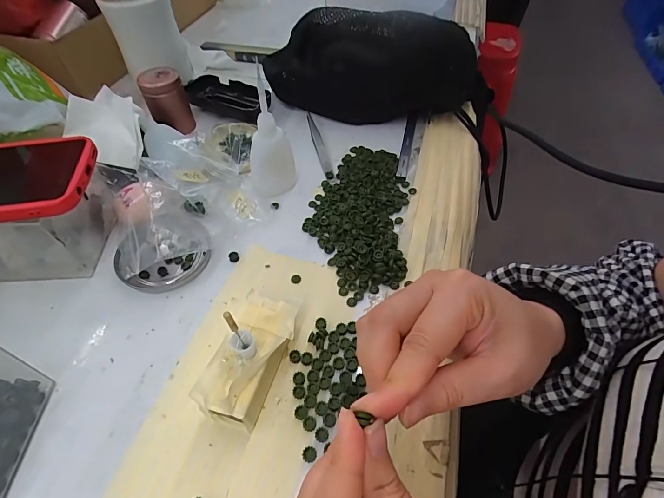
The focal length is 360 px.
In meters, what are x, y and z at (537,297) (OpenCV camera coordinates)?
(0.145, 0.034, 0.255)

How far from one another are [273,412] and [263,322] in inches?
2.37

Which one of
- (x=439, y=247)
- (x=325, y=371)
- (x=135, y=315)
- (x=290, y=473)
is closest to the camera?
(x=290, y=473)

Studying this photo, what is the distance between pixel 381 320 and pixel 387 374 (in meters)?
0.025

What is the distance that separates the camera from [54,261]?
29.2cm

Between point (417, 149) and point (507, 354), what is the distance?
0.945 ft

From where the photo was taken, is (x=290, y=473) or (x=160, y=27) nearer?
(x=290, y=473)

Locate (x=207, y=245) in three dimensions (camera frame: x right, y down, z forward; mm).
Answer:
(-113, -4, 327)

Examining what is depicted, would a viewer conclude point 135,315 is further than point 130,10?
No

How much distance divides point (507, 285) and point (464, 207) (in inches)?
4.50

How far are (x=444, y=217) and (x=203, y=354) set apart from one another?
0.242 m

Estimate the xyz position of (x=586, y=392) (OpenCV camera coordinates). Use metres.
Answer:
(0.154, 0.087, 0.219)

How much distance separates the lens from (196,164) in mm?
353

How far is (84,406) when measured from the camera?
0.245m

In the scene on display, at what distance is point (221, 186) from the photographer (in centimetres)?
36.0

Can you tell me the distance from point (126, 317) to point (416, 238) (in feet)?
0.831

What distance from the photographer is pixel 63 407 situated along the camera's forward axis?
0.802 ft

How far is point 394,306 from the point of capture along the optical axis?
18.2 cm

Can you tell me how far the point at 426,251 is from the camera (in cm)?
32.1

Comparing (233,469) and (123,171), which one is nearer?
(233,469)

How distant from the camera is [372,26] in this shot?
0.420 meters

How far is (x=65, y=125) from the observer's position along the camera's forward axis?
0.363m

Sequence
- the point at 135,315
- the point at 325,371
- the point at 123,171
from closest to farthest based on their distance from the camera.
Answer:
the point at 325,371 → the point at 135,315 → the point at 123,171
